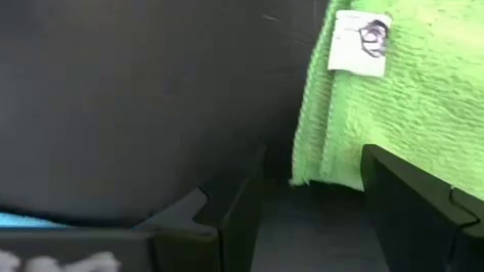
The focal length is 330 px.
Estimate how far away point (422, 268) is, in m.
0.069
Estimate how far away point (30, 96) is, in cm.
13.9
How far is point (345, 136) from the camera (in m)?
0.122
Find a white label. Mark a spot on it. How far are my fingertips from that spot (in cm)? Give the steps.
Where the fingertips would meet: pixel (311, 158), depth: about 10.9 cm
White label: pixel (360, 42), depth: about 12.1 cm
Ahead = object depth - fingertip depth = 12.1 - 10.9 = 1.2 cm
Right of the fingertips: about 1.9 cm
Down from the fingertips: about -4.0 cm
Total distance = sqrt(ahead^2 + right^2 + down^2) = sqrt(1.2^2 + 1.9^2 + (-4.0)^2) = 4.6 cm
